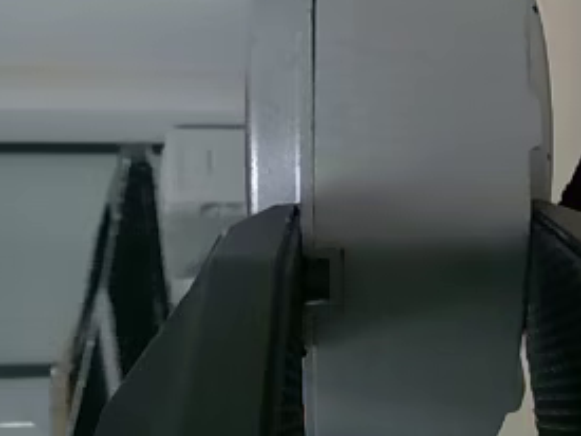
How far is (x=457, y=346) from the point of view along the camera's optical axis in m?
0.097

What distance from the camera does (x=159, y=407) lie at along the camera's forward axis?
0.219ft

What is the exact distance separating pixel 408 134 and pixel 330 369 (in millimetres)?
29

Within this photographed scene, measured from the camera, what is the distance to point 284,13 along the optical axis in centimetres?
10.2

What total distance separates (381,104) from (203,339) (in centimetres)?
3.6

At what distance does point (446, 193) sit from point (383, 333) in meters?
0.018

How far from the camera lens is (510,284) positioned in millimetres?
94

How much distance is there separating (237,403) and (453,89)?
4.4 centimetres

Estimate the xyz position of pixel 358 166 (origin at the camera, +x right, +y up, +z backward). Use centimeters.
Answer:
(0.8, 0.6, -9.2)

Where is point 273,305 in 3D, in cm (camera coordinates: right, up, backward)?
(-0.1, -0.8, -7.5)

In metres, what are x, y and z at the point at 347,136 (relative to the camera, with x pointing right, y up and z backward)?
(0.006, 0.009, -0.092)

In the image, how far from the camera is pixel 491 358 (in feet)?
0.320

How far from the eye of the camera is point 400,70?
9.2 centimetres

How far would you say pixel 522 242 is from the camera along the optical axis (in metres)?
0.092

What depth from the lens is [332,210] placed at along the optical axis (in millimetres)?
93

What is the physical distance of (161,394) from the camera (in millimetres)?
68

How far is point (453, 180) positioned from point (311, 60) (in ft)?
0.068
